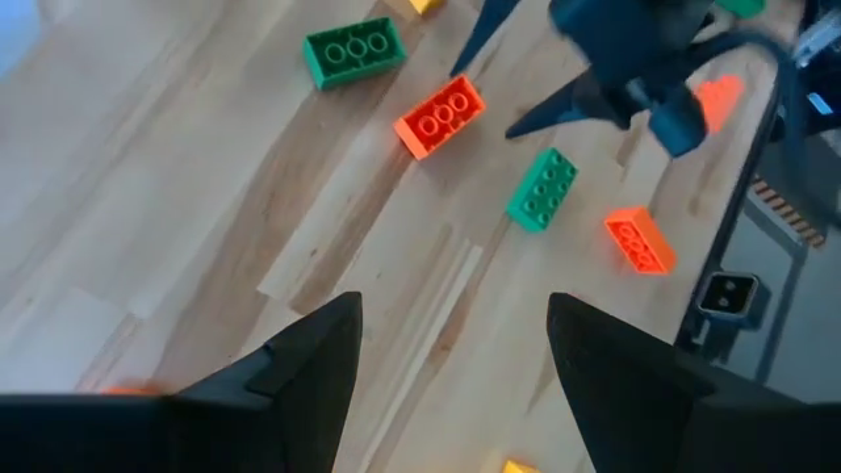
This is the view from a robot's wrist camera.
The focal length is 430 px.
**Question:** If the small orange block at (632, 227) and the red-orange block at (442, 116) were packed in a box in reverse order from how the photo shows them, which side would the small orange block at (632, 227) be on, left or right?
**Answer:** left

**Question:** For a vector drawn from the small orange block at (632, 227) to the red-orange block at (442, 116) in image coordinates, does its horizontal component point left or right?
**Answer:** left

